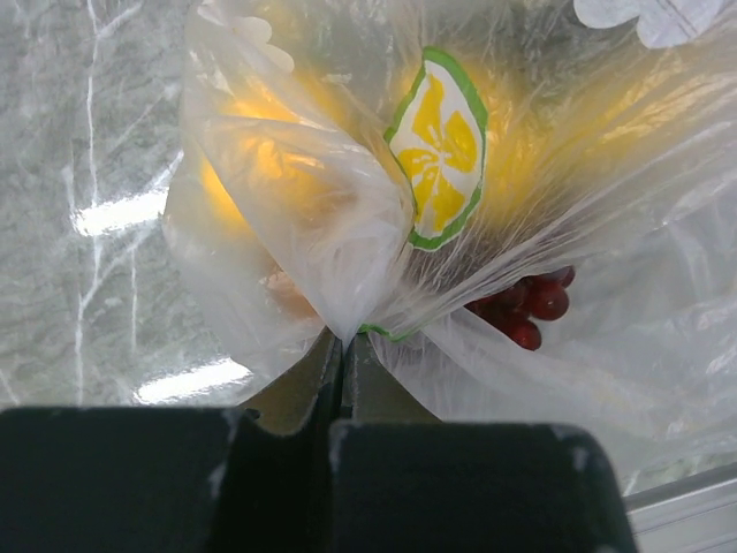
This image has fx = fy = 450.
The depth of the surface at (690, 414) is three hundred eleven millimetres.
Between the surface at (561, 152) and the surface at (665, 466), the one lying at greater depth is the surface at (665, 466).
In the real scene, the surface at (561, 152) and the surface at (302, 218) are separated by one hundred forty-six millimetres, point to point.
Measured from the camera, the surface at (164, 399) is two hundred sixty-four millimetres away.
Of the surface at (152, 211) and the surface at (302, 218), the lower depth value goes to the surface at (302, 218).
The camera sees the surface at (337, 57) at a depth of two hundred forty-one millimetres.
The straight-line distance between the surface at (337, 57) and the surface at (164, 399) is two hundred eighteen millimetres.
